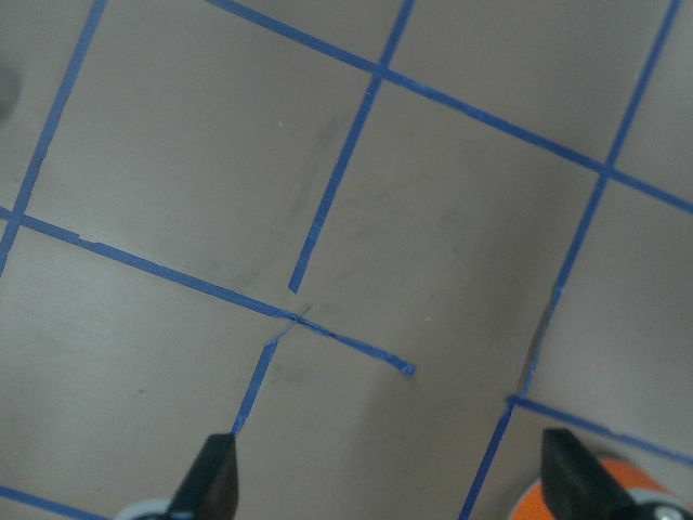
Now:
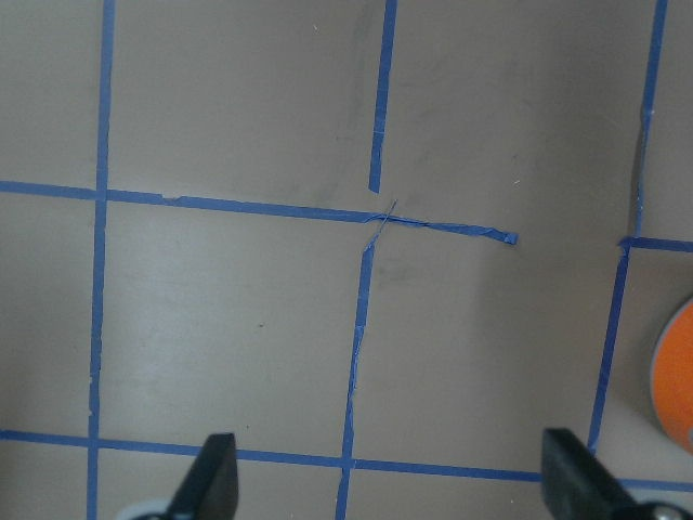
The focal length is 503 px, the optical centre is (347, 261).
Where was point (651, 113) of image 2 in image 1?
[561, 290]
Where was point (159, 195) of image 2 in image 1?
[76, 235]
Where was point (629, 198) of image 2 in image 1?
[524, 361]
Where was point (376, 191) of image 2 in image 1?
[294, 291]
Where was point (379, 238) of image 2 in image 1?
[284, 337]
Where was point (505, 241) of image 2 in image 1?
[402, 370]
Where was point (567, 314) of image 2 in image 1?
[443, 454]
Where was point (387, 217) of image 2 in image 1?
[297, 318]
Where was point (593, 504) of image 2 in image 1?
on the gripper
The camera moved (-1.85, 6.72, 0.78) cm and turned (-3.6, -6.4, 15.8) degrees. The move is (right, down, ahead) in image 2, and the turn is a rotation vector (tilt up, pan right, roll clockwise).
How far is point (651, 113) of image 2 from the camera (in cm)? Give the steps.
In image 1: (561, 290)
Lens distortion: small
With the camera's turn undone = (561, 290) rotated by (3.6, 6.4, -15.8) degrees = (626, 189)
Shift in y = 189 - 113 = 76 px
Pixels from centre = 189 - 261 = -72 px
Depth = (focal length * move down - pixels from centre * move ahead) / shift = (503 * 6.72 - (-72) * 0.78) / 76 = (3380.16 - (-56.16)) / 76 = 3436.32 / 76 = 45.2 cm
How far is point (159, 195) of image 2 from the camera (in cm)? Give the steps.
In image 1: (76, 235)
Lens distortion: small
With the camera's turn undone = (76, 235) rotated by (3.6, 6.4, -15.8) degrees = (143, 269)
Shift in y = 269 - 195 = 74 px
Pixels from centre = 269 - 261 = 8 px
Depth = (focal length * move down - pixels from centre * move ahead) / shift = (503 * 6.72 - 8 * 0.78) / 74 = (3380.16 - 6.24) / 74 = 3373.92 / 74 = 45.6 cm
